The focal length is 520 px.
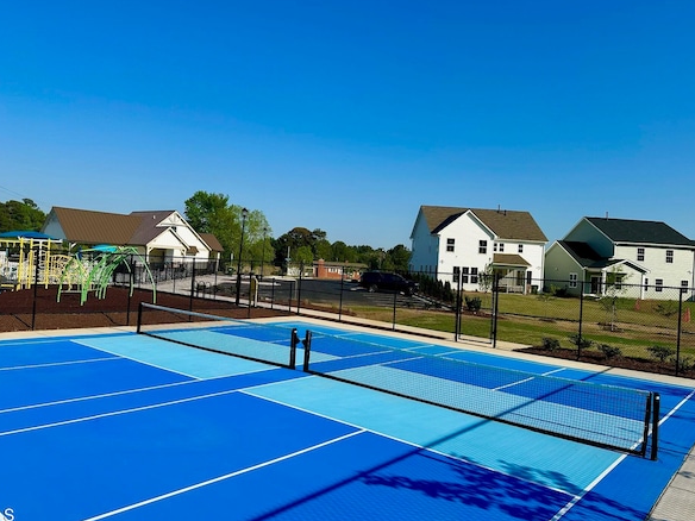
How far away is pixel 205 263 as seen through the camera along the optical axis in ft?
196

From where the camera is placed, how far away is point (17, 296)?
1097 inches

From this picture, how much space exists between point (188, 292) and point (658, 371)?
30.4 meters

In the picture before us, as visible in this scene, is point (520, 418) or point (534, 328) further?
point (534, 328)

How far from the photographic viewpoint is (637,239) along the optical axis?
55.3 meters

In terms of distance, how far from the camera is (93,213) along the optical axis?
192 feet

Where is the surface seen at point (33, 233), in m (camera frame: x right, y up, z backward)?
(-23.09, 1.97, -38.58)

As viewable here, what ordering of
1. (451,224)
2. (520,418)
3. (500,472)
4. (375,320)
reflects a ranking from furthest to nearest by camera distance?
1. (451,224)
2. (375,320)
3. (520,418)
4. (500,472)

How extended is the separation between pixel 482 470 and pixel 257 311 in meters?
20.7

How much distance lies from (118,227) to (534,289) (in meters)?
45.4

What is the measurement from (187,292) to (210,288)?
3.30 meters

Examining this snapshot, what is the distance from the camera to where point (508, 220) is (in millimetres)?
58432

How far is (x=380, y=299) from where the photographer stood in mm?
38699

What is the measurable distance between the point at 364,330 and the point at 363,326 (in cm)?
89

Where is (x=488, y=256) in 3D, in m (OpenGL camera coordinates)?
(14.56, 0.43, -53.77)

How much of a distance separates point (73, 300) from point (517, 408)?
24396 mm

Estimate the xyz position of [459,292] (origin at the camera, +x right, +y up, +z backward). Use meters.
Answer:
(4.07, -1.14, -18.84)

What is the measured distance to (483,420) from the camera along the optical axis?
33.0 feet

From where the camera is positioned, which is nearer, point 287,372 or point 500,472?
point 500,472

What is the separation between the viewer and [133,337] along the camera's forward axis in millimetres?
18406

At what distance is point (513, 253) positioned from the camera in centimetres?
5494

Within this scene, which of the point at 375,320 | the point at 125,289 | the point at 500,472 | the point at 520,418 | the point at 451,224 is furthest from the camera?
the point at 451,224

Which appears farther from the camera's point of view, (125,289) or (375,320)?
(125,289)
